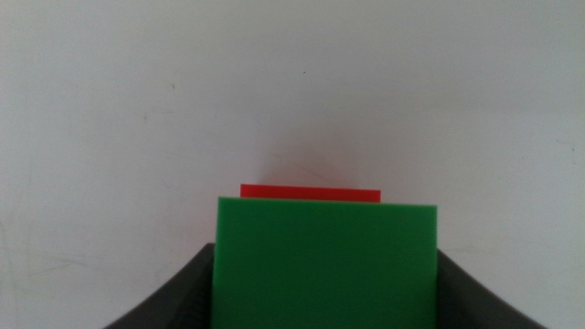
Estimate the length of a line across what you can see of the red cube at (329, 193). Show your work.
Real size: about 6.6 cm
Opposite edges: (240, 190), (380, 195)
Apparent size = sqrt((380 - 240)^2 + (195 - 190)^2) = 140 px
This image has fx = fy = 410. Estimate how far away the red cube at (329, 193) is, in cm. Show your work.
Distance = focal length * real size / apparent size = 410 * 6.6 / 140 = 19.3 cm
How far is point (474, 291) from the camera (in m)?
0.090
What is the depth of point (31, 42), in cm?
20.4
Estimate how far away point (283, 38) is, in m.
0.202
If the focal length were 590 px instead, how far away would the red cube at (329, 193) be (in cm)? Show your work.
Distance = focal length * real size / apparent size = 590 * 6.6 / 140 = 27.8 cm
